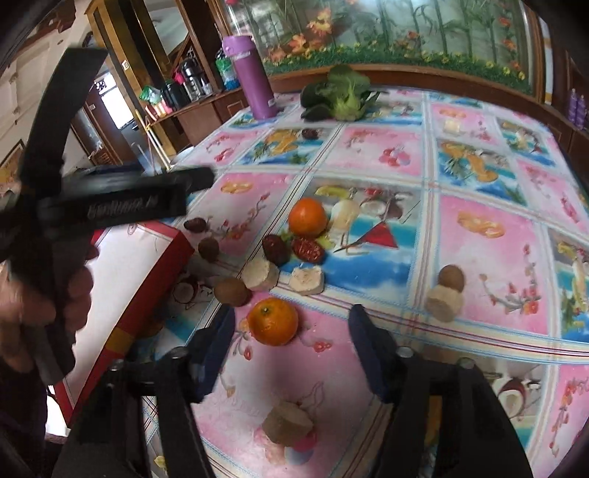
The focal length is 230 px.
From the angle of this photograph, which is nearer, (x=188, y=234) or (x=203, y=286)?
(x=203, y=286)

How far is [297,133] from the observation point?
350 mm

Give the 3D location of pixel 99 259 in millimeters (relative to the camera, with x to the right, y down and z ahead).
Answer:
(-309, 18, 267)

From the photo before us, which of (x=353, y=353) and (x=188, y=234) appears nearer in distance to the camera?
(x=353, y=353)

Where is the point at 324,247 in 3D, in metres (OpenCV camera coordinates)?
(0.028, -0.001, 0.191)

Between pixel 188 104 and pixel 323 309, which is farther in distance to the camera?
pixel 188 104

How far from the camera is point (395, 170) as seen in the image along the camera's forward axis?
22.8cm

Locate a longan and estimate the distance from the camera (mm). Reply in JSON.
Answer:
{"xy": [451, 278], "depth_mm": 121}

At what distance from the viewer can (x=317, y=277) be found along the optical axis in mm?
158

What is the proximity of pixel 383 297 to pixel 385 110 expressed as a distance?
0.371 meters

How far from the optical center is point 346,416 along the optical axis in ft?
0.348

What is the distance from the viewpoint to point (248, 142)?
382mm

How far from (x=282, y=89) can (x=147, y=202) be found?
4.468ft

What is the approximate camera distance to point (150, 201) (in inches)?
3.71

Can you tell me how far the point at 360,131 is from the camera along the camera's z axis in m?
0.306

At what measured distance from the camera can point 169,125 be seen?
164.9 centimetres

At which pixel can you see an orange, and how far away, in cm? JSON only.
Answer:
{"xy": [272, 322], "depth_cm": 13.5}

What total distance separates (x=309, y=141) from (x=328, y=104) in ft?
0.290

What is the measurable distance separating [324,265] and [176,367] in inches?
5.36
